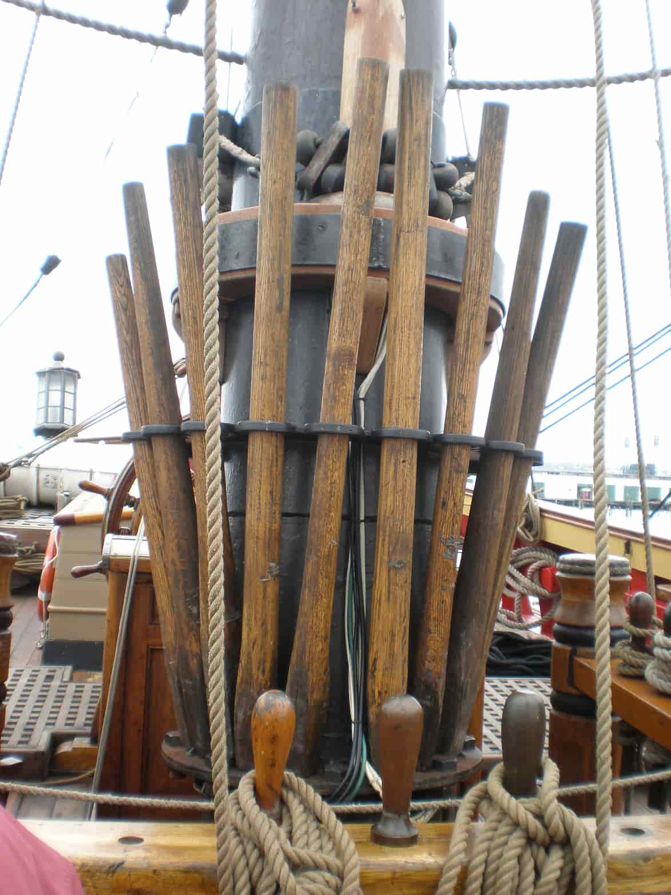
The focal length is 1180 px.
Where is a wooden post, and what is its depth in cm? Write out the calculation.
Location: (334, 408)
Endpoints: (302, 773), (372, 59)
Size in the image = sqrt((372 - 302)^2 + (773 - 59)^2) = 717 px
True size: about 210.7 cm
Distance from the camera = focal length * true size / size in the image = 1180 * 210.7 / 717 = 346.8 cm
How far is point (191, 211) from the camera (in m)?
3.585
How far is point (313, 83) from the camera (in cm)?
393.8
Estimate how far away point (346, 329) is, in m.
3.451
